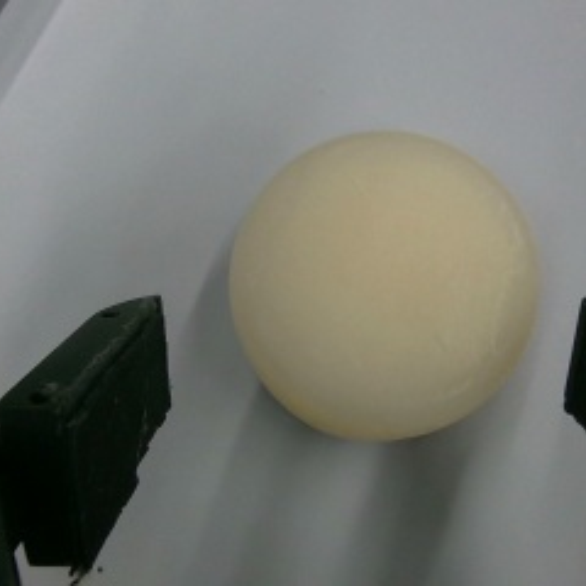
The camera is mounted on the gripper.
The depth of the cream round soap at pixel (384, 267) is 11 cm.
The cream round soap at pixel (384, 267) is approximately 7 cm in width.
